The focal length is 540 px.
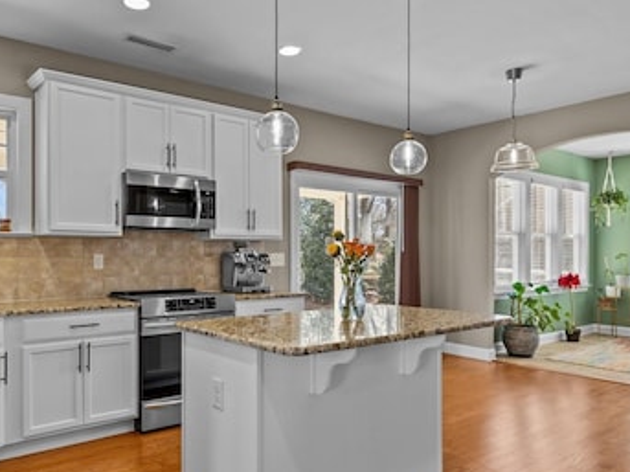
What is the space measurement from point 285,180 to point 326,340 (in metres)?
3.46

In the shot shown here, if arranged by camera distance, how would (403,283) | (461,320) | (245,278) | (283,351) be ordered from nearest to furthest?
(283,351) → (461,320) → (245,278) → (403,283)

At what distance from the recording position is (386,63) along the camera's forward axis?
4.40 meters

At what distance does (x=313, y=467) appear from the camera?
2.22 m

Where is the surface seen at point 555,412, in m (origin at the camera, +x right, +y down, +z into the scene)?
(1.82, 1.36, 4.23)

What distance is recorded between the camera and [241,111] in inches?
177

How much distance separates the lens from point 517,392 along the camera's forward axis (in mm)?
4811

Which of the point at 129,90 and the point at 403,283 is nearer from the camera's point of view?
the point at 129,90

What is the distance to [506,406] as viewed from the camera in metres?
4.34

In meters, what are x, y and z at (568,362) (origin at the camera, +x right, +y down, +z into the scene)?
(2.78, 1.42, 6.18)

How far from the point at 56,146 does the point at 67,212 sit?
441 mm

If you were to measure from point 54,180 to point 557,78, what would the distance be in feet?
13.6

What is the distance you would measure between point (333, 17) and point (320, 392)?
247 cm

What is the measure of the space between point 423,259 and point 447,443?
11.7ft

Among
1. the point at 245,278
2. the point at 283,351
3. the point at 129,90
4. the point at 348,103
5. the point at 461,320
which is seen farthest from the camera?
the point at 348,103

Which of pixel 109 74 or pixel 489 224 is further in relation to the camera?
pixel 489 224

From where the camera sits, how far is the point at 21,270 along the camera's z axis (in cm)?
355

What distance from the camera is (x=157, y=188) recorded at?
3918 millimetres

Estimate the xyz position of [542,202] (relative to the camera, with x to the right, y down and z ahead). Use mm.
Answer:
(3155, -439, 7952)

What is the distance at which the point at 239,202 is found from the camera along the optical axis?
4.51 metres

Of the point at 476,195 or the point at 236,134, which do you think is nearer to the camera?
the point at 236,134

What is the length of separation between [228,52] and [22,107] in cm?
150

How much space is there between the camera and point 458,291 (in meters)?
6.56
